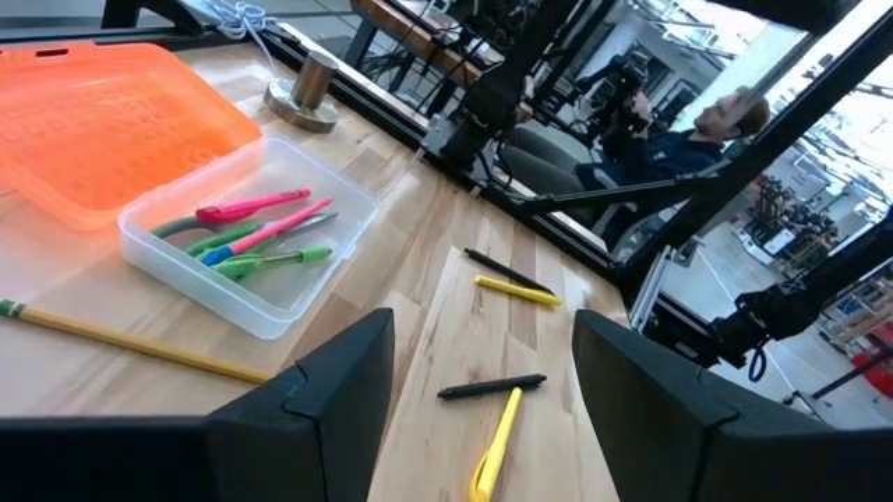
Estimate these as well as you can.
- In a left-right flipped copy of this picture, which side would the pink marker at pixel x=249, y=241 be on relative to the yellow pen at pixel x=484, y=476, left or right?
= right
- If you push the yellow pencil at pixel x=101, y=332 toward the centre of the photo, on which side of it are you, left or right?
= left
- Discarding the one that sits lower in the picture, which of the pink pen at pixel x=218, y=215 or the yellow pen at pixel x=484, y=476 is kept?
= the pink pen
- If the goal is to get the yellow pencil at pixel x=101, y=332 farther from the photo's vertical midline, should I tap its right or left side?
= right
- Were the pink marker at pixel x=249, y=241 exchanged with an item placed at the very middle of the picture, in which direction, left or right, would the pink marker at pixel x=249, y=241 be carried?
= right
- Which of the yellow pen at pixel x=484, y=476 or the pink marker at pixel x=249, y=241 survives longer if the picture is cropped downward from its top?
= the yellow pen
